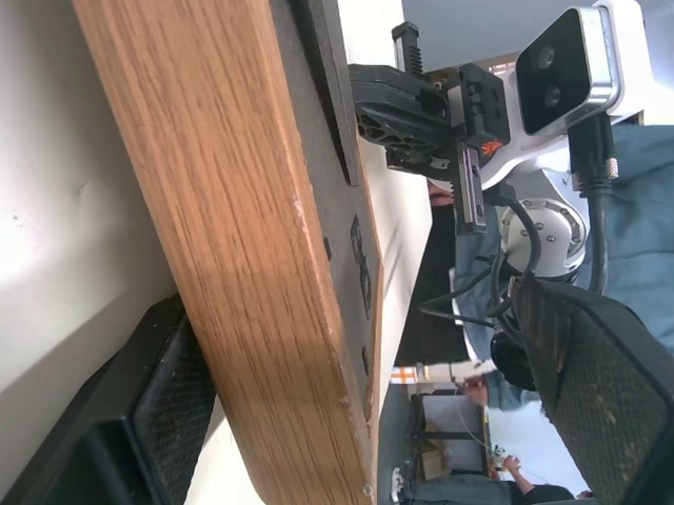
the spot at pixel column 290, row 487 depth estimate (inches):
3
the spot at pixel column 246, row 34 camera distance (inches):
2
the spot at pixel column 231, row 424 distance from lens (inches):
3
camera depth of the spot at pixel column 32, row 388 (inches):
3
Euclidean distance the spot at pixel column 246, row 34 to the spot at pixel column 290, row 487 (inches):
3
